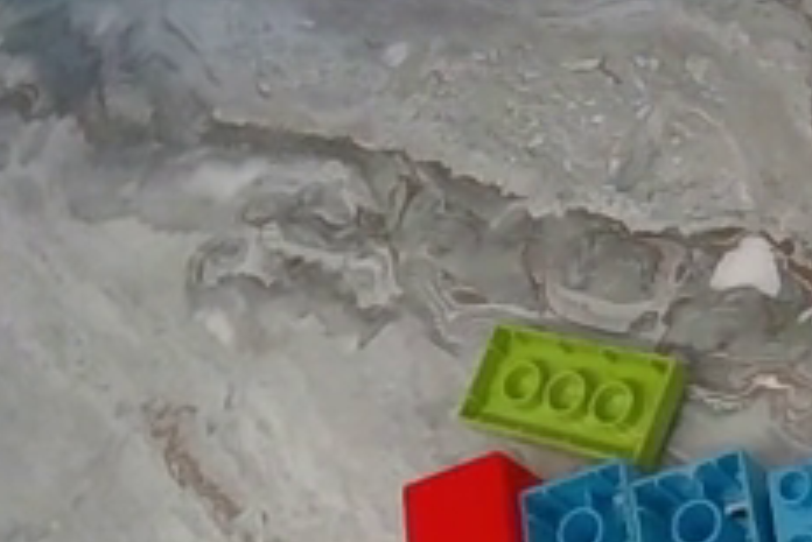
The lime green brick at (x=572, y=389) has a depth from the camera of fifteen inches.
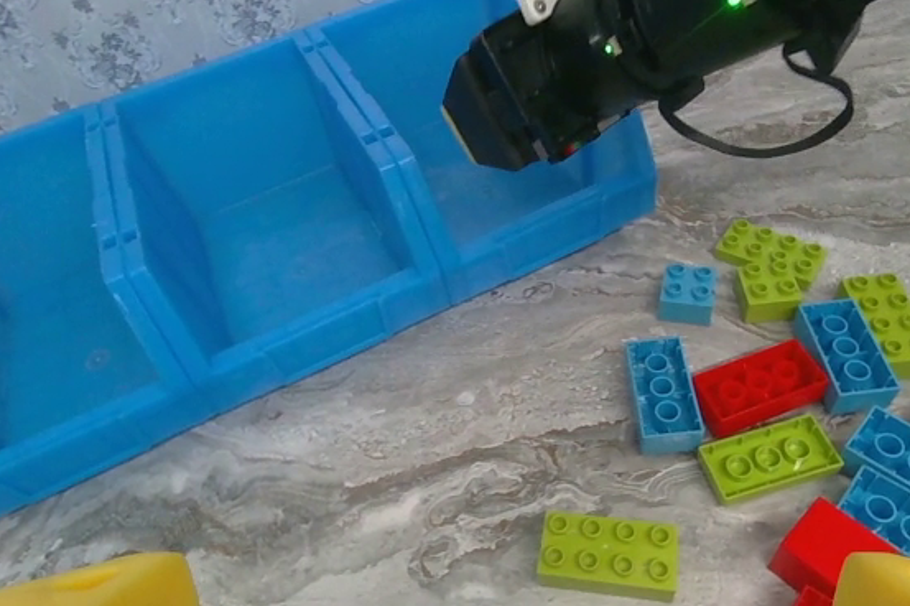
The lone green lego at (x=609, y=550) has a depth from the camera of twelve inches.
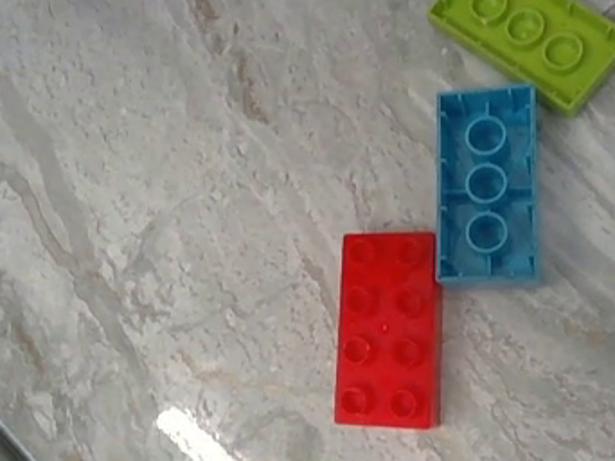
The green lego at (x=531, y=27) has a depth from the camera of ten inches.
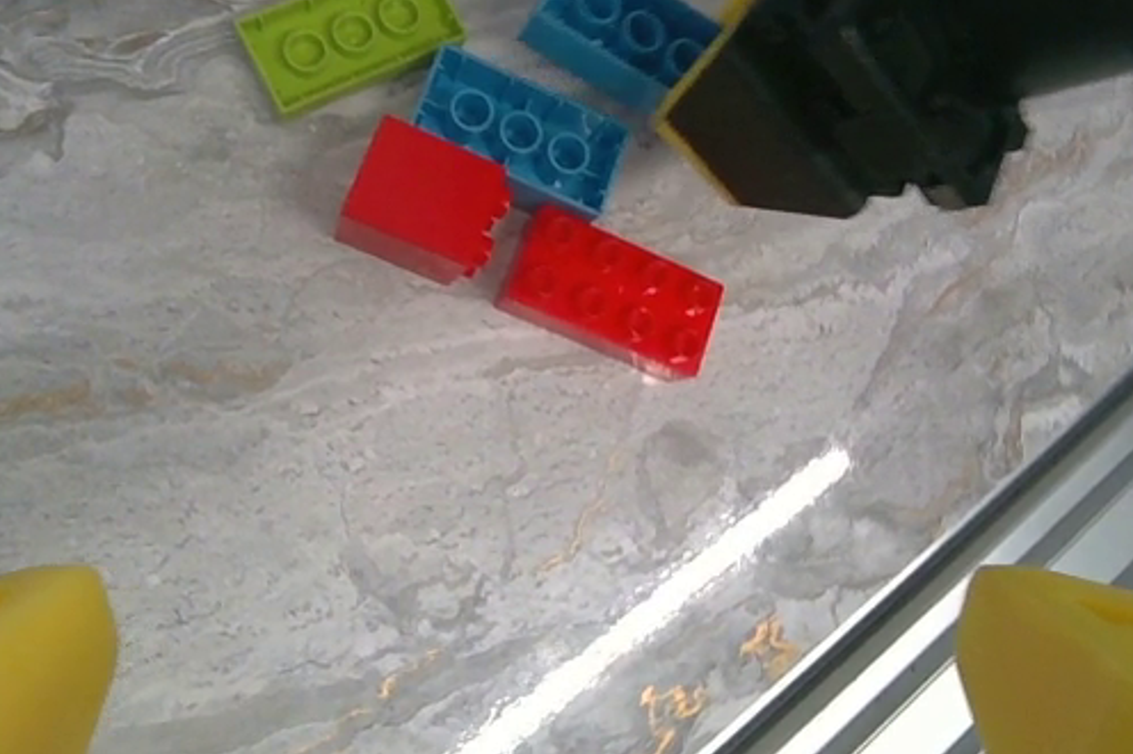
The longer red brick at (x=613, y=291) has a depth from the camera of eleven inches.
